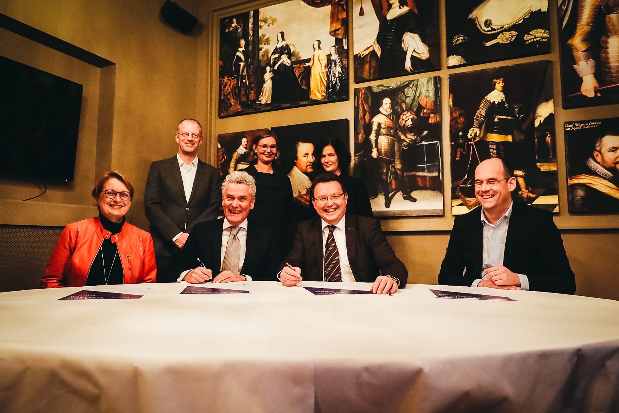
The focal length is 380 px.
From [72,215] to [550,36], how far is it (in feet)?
15.1

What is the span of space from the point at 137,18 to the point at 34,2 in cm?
112

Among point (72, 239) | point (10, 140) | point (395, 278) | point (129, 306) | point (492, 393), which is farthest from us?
point (10, 140)

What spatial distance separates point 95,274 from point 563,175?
3.73 meters

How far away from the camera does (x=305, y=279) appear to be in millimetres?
2514

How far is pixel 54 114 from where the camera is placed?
3.35 m

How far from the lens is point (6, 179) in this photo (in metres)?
3.09

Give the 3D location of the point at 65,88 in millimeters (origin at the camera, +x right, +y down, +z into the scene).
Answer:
(-2217, -1070, 3469)

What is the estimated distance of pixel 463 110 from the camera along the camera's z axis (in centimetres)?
370

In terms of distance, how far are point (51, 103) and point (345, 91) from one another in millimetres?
2812

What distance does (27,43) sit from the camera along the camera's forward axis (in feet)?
10.8

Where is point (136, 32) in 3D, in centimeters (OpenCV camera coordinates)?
(-188, -190, 416)

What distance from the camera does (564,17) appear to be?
134 inches

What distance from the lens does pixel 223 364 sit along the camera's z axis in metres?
0.68

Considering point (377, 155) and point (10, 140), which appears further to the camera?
point (377, 155)

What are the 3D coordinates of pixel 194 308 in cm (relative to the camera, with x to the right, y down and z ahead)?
(-36, 31, 118)

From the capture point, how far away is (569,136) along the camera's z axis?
333 centimetres

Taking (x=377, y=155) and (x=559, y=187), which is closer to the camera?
(x=559, y=187)

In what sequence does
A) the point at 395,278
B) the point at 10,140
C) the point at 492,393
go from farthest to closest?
the point at 10,140 > the point at 395,278 > the point at 492,393

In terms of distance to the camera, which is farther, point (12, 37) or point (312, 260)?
point (12, 37)

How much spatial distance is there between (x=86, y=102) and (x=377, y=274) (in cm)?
331

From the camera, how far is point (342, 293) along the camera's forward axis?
1590mm

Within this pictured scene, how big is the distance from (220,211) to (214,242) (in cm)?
163
